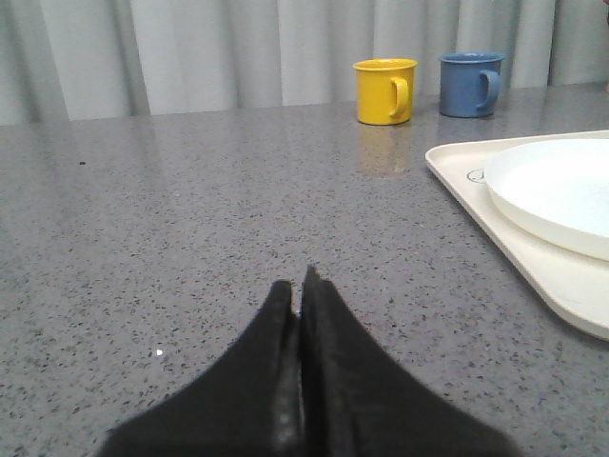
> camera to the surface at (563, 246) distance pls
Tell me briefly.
Estimated at 275 mm.
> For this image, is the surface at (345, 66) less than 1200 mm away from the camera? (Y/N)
Y
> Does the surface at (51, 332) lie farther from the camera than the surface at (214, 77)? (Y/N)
N
